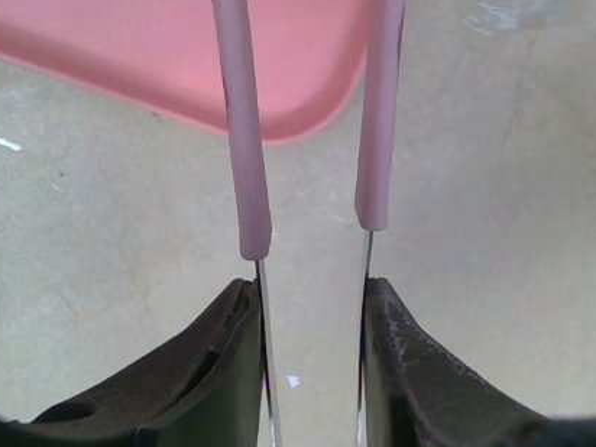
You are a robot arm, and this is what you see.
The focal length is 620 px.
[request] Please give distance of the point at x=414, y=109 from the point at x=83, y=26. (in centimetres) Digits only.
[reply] 12.8
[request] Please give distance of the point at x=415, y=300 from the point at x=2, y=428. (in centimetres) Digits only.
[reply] 25.9
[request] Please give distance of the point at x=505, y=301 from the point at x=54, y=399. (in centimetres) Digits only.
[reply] 20.7
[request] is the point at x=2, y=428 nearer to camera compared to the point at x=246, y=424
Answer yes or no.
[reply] yes
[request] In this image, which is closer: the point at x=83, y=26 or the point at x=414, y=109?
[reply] point at x=83, y=26
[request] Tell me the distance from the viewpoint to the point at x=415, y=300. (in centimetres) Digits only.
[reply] 28.7
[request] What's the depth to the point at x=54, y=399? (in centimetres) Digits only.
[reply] 27.3
